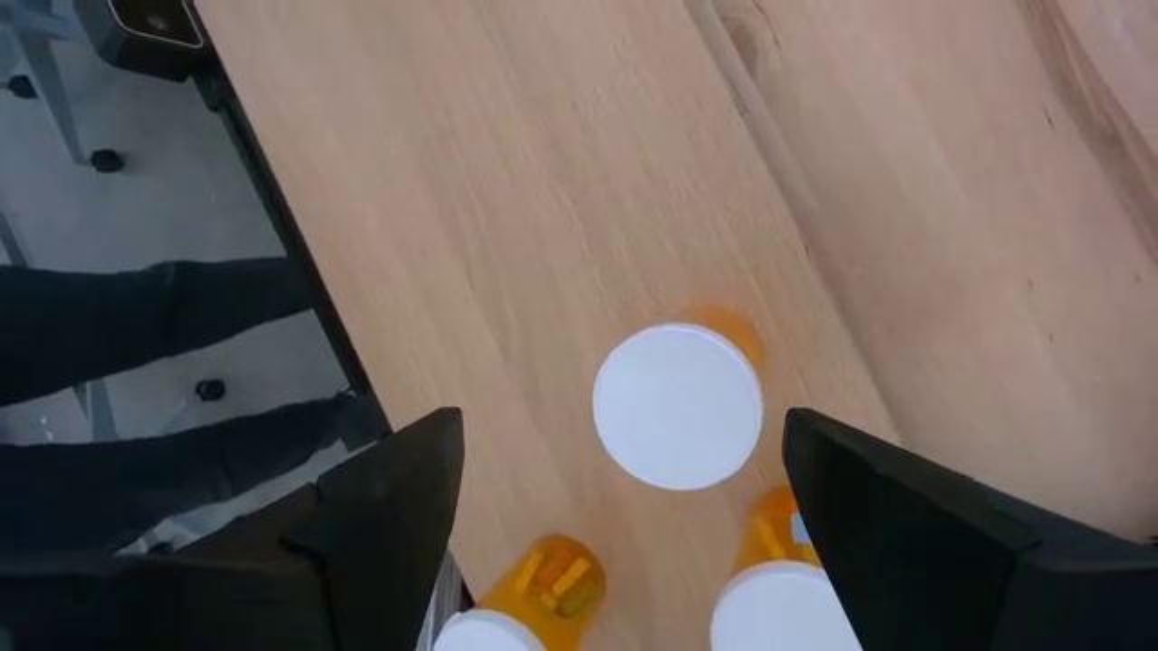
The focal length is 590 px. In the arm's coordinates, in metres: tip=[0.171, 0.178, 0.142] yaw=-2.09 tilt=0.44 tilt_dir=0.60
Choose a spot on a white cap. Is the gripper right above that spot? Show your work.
White cap: at (677, 382)
Going straight down, the gripper lands at: (686, 373)
Gap right in the image ≈ -0.002 m
Gap up in the image ≈ -0.002 m
Image right, in the arm's axes = (cos(yaw), sin(yaw)) = (cos(-2.09), sin(-2.09)) = (-0.496, -0.868)
Image up, in the arm's axes = (-sin(yaw), cos(yaw)) = (0.868, -0.496)
Move = gap right × image right + gap up × image up = -0.002 × (-0.496, -0.868) + (-0.002) × (0.868, -0.496) = (-0.001, 0.003) m
Goal = tip + move = (0.171, 0.178) + (-0.001, 0.003) = (0.170, 0.181) m
Distance to move = √((-0.001)² + 0.003²) = 0.003 m
Lined up (within 0.02 m)? 0.003 < 0.02, so yes
